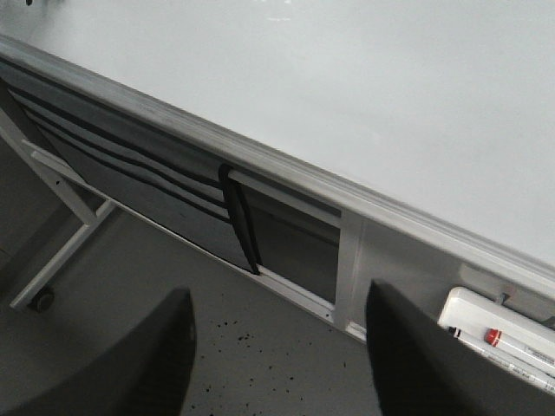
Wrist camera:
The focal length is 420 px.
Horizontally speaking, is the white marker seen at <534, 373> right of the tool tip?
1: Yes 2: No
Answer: 1
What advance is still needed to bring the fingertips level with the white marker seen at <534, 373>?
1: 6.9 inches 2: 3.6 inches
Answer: 1
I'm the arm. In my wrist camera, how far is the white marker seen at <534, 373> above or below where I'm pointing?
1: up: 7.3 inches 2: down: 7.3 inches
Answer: 2
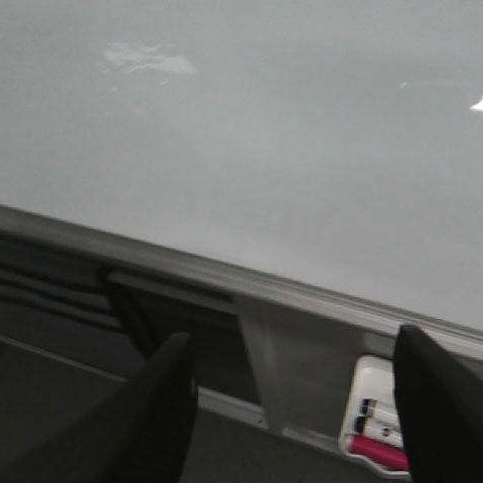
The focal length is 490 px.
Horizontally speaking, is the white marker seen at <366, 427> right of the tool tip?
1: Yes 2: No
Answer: 1
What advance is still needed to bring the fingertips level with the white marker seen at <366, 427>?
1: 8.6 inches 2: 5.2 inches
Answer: 1
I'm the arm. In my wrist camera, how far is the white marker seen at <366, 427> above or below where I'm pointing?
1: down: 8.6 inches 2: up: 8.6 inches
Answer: 1
